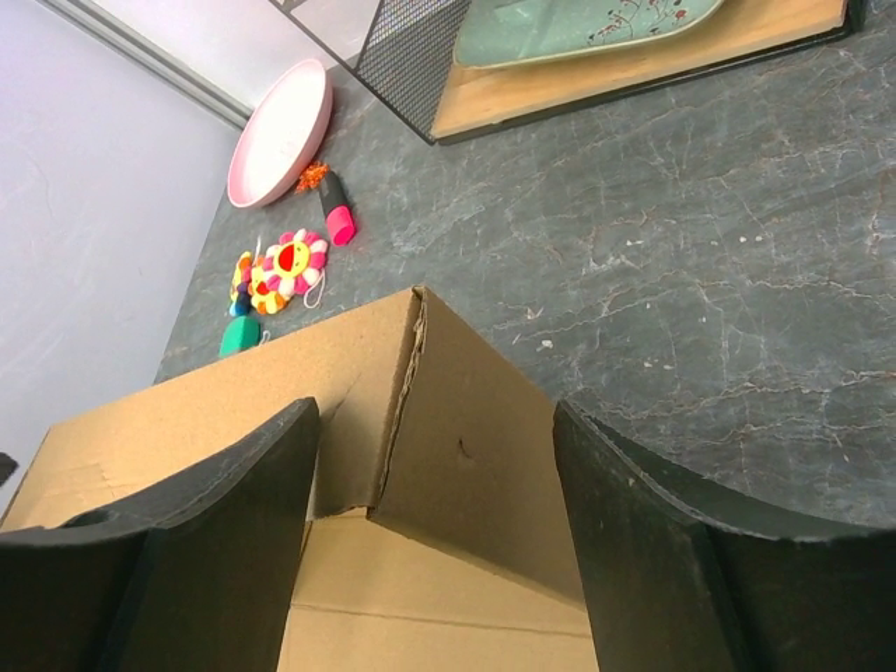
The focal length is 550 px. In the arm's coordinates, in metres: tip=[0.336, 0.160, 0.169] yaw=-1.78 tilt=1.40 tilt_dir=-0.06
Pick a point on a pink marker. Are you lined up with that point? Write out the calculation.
Pink marker: pixel (338, 216)
Spot straight below the gripper: (438, 413)
Gap right in the picture ≈ -0.238 m
Gap up in the picture ≈ 0.287 m
Picture right, in the arm's axes = (cos(yaw), sin(yaw)) = (cos(-1.78), sin(-1.78)) = (-0.208, -0.978)
Picture up, in the arm's axes = (-sin(yaw), cos(yaw)) = (0.978, -0.208)
Move = gap right · picture right + gap up · picture up = -0.238 · (-0.208, -0.978) + 0.287 · (0.978, -0.208) = (0.330, 0.173) m
Goal = tip + move = (0.336, 0.160) + (0.330, 0.173) = (0.666, 0.333) m
Distance to move = √(0.330² + 0.173²) = 0.373 m
Lined up (within 0.02 m)? 0.373 ≥ 0.02, so no
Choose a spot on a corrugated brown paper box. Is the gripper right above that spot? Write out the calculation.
Corrugated brown paper box: pixel (437, 448)
Spot straight below the gripper: (438, 413)
Gap right in the picture ≈ 0.005 m
Gap up in the picture ≈ -0.011 m
Picture right, in the arm's axes = (cos(yaw), sin(yaw)) = (cos(-1.78), sin(-1.78)) = (-0.208, -0.978)
Picture up, in the arm's axes = (-sin(yaw), cos(yaw)) = (0.978, -0.208)
Move = gap right · picture right + gap up · picture up = 0.005 · (-0.208, -0.978) + (-0.011) · (0.978, -0.208) = (-0.012, -0.003) m
Goal = tip + move = (0.336, 0.160) + (-0.012, -0.003) = (0.324, 0.157) m
Distance to move = √((-0.012)² + (-0.003)²) = 0.012 m
Lined up (within 0.02 m)? 0.012 < 0.02, so yes
